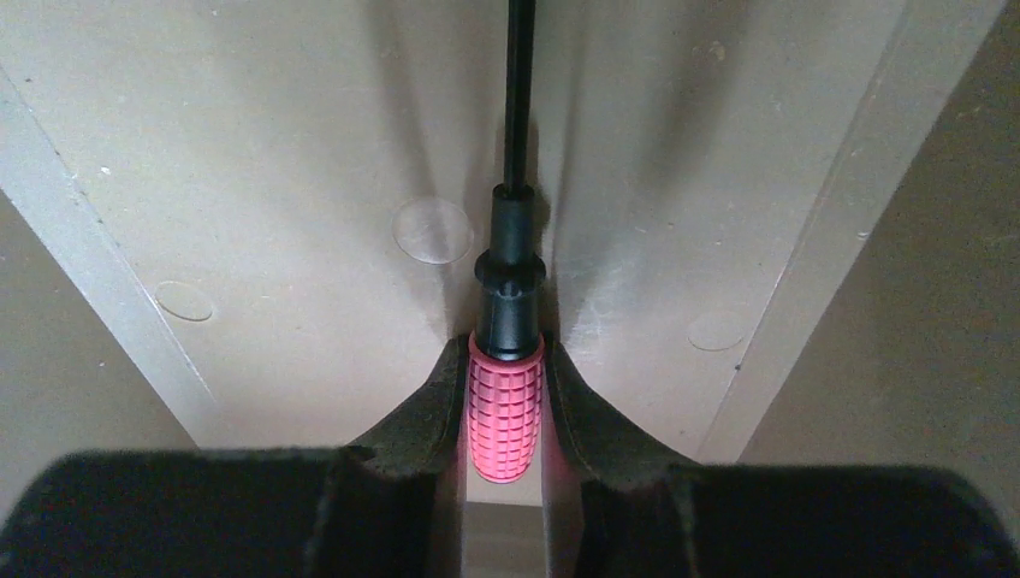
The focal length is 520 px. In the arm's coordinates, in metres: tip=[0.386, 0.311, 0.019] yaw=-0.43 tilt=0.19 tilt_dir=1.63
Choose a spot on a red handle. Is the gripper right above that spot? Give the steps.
Red handle: pixel (504, 382)
Spot straight below the gripper: (508, 347)
Offset right in the image ≈ 0.002 m
Offset up in the image ≈ 0.010 m, after correcting for the viewing angle (in raw pixels, the point is below the landing spot)
Image right, in the arm's axes = (cos(yaw), sin(yaw)) = (cos(-0.43), sin(-0.43)) = (0.909, -0.417)
Image up, in the arm's axes = (-sin(yaw), cos(yaw)) = (0.417, 0.909)
Move = offset right × image right + offset up × image up = 0.002 × (0.909, -0.417) + 0.010 × (0.417, 0.909) = (0.006, 0.008) m
Target = tip + move = (0.386, 0.311) + (0.006, 0.008) = (0.392, 0.319) m
Distance to move = √(0.006² + 0.008²) = 0.010 m
Lined up (within 0.02 m)? 0.010 < 0.02, so yes
